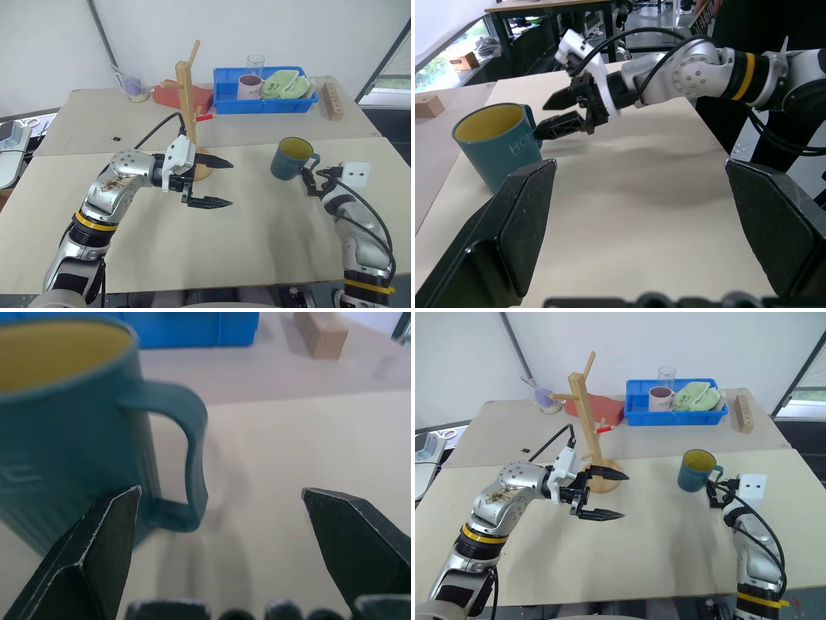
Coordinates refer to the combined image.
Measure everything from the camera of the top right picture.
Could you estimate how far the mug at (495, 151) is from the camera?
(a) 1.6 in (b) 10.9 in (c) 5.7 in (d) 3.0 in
b

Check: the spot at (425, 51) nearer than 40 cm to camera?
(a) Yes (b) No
b

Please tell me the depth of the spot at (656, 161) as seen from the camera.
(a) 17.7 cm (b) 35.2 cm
b

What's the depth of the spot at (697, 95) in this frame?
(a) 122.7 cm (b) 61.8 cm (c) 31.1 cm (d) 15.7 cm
c

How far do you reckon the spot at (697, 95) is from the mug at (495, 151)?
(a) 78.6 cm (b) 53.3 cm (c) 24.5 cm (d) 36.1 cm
c

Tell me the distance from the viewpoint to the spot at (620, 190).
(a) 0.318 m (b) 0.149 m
a

